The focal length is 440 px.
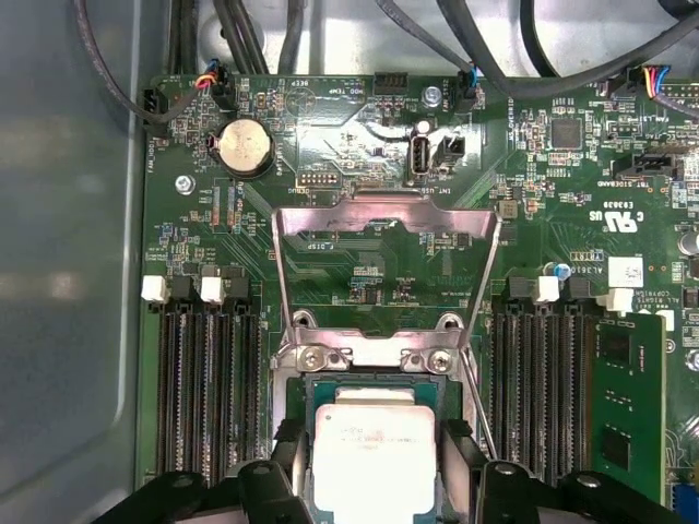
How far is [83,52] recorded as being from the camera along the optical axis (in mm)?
132

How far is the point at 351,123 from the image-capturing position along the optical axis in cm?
16.7

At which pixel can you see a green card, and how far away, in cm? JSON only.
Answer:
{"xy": [632, 415], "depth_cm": 13.6}

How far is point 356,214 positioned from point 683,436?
0.147 metres

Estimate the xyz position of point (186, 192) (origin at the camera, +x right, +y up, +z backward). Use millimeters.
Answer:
(-62, 29, -166)

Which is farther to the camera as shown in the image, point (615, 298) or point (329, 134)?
point (329, 134)

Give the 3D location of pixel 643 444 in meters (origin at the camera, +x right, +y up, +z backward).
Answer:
(0.091, -0.055, -0.132)

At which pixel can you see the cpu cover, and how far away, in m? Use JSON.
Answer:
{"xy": [382, 211], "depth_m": 0.162}

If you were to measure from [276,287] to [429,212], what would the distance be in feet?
0.211

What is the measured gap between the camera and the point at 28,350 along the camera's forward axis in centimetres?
11.2

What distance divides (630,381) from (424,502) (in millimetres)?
80

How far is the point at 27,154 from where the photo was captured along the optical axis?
0.358 feet

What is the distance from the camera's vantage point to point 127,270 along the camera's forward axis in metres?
0.160

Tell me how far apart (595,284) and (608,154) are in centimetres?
5.0

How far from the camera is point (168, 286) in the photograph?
164mm

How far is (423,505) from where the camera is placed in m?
0.152

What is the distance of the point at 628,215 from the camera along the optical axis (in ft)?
0.535

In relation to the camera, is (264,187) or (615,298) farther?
(264,187)

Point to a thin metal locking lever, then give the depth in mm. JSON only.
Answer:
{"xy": [478, 411], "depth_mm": 159}
